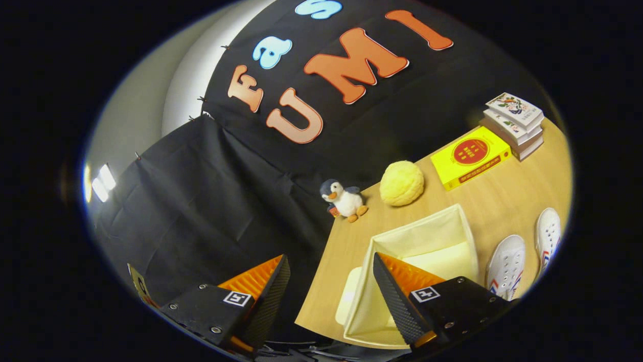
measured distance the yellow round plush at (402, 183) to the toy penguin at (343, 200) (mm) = 267
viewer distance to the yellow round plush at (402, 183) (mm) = 463
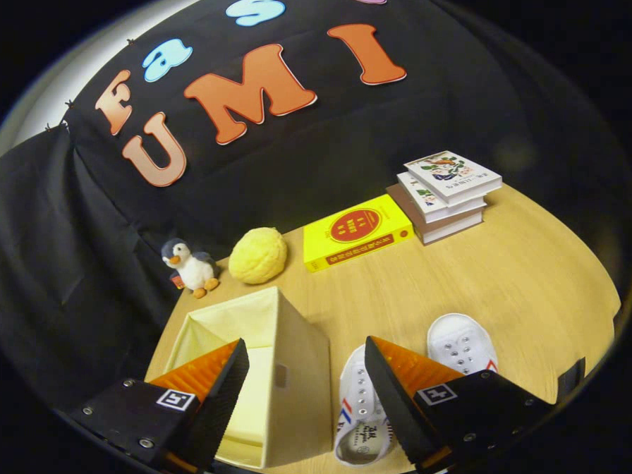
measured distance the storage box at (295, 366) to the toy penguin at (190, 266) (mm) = 542
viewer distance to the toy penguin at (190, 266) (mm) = 617
